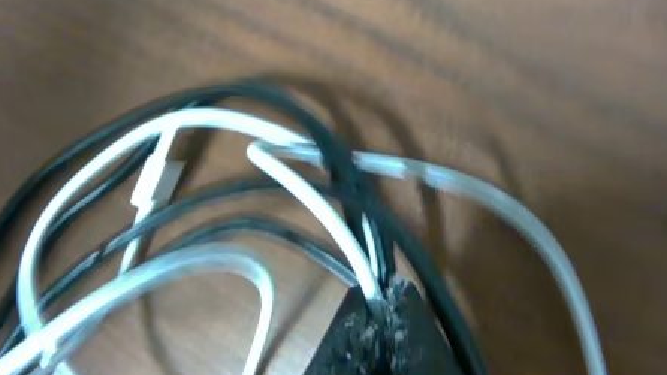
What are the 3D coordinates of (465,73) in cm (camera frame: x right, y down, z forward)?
(3.9, -3.3, 13.9)

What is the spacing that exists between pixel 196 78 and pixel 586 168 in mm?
129

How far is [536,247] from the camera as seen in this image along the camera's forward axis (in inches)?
4.88

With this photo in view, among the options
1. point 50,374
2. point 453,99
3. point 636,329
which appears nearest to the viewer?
point 636,329

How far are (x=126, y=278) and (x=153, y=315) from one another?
0.57 inches

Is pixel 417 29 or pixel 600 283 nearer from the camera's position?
pixel 600 283

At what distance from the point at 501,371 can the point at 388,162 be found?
63 millimetres

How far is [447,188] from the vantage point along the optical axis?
13.5cm

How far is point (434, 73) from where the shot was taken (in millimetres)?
142

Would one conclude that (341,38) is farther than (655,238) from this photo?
Yes

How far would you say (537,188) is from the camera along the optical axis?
0.415 feet

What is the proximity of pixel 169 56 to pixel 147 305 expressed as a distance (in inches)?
3.42

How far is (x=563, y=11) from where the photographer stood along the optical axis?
132mm

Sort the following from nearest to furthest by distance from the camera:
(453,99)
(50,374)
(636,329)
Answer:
1. (636,329)
2. (453,99)
3. (50,374)

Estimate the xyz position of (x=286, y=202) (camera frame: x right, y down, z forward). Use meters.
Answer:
(-0.014, 0.004, 0.150)

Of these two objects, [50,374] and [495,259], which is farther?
[50,374]

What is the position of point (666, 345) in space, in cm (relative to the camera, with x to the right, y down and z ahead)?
(7.9, 3.8, 11.0)

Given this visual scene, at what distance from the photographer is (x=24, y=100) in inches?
7.79

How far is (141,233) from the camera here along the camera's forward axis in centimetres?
16.4

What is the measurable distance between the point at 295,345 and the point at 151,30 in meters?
0.125

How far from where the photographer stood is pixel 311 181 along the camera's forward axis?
0.143m

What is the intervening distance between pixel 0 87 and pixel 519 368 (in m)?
0.217

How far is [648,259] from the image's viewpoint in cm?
11.5
